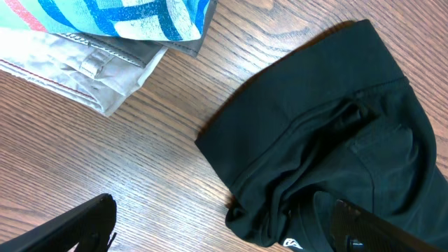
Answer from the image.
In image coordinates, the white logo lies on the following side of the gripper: right.
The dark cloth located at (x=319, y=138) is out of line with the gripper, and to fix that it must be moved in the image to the left.
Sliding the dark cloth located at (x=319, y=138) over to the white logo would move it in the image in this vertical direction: down.
